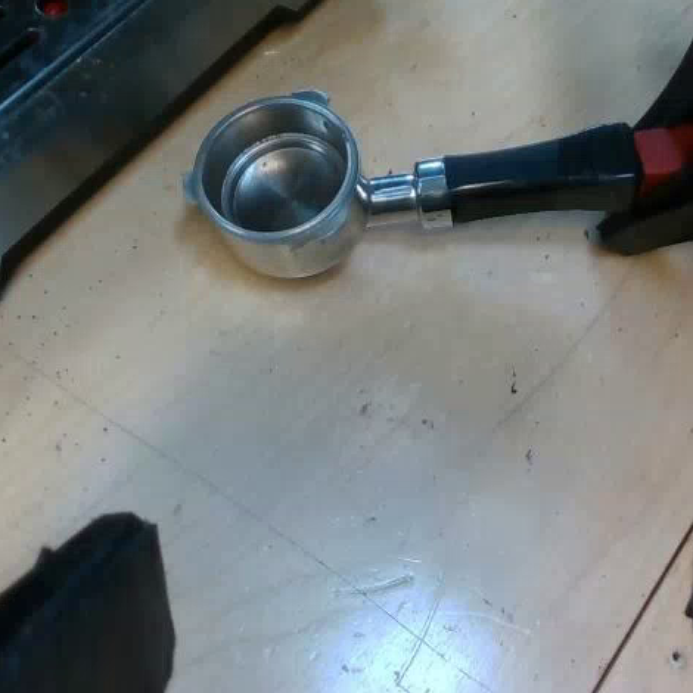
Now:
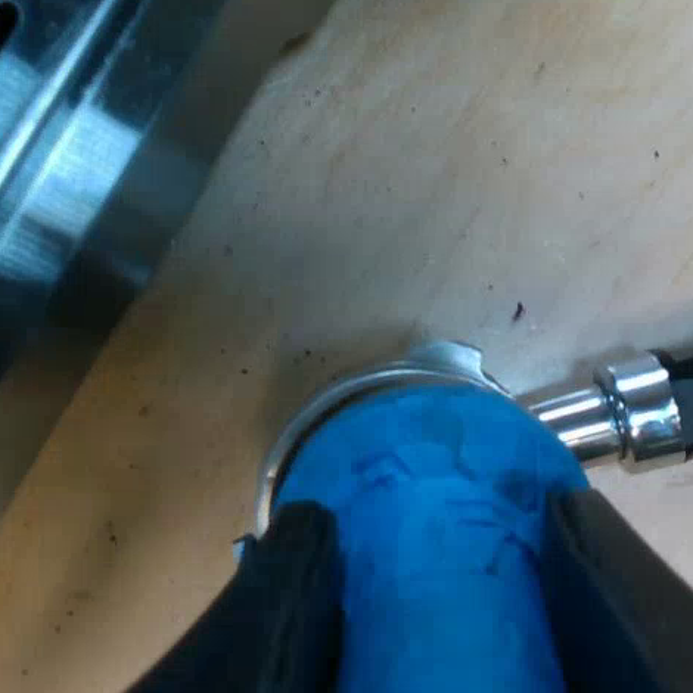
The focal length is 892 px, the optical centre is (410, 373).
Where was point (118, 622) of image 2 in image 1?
[128, 290]
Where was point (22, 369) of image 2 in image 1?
[122, 92]
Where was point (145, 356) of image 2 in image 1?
[173, 161]
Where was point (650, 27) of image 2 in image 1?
[475, 59]
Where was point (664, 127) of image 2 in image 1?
[479, 103]
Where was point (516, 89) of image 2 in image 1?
[400, 74]
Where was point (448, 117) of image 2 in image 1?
[361, 81]
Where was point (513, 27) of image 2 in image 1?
[401, 48]
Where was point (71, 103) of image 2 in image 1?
out of view
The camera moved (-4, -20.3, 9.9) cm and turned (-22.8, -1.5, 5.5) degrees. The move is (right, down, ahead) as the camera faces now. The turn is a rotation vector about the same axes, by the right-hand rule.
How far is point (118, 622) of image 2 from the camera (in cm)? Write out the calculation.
Match in image 1: (128, 290)
Lens distortion: small
Corrected for the turn = (128, 290) rotated by (22.8, 1.5, -5.5) degrees = (96, -69)
Parallax in y = -69 - 622 = -691 px
Pixels from centre = -69 - 373 = -442 px
Depth = (focal length × move down - pixels from centre × move ahead) / parallax = (892 × (-20.3) - (-442) × 9.9) / (-691) = (-18107.6 - (-4375.8)) / (-691) = -13731.8 / (-691) = 19.9 cm
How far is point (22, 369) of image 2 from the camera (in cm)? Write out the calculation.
Match in image 1: (122, 92)
Lens distortion: small
Corrected for the turn = (122, 92) rotated by (22.8, 1.5, -5.5) degrees = (31, -337)
Parallax in y = -337 - 369 = -706 px
Pixels from centre = -337 - 373 = -710 px
Depth = (focal length × move down - pixels from centre × move ahead) / parallax = (892 × (-20.3) - (-710) × 9.9) / (-706) = (-18107.6 - (-7029)) / (-706) = -11078.6 / (-706) = 15.7 cm
